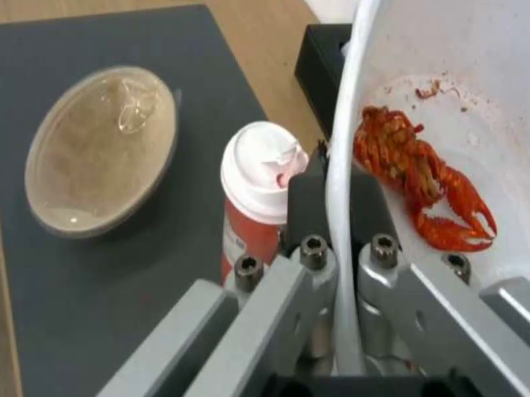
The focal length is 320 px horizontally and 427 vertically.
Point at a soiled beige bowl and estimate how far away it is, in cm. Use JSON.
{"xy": [101, 149], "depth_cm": 44.8}
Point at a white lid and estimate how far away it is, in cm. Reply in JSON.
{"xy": [264, 154], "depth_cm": 31.0}
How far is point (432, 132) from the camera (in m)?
0.19
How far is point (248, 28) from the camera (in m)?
0.73
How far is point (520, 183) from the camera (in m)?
0.20
